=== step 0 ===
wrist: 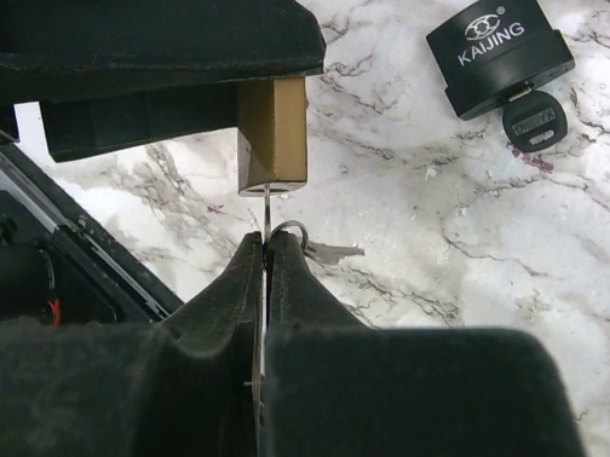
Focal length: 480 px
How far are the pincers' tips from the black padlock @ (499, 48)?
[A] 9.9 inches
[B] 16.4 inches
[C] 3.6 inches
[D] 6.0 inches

D

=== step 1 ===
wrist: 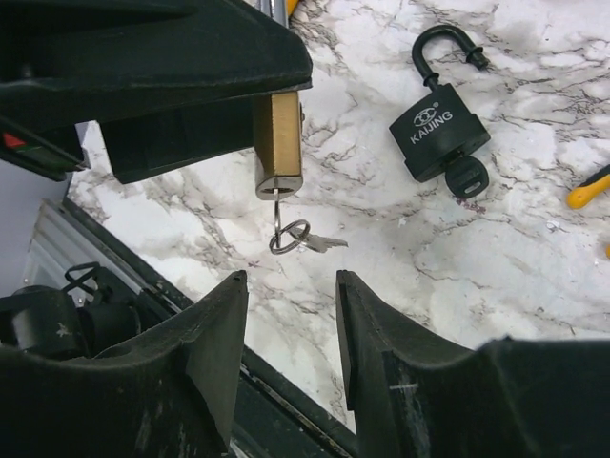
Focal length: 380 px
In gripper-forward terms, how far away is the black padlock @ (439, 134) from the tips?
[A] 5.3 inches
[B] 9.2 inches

A

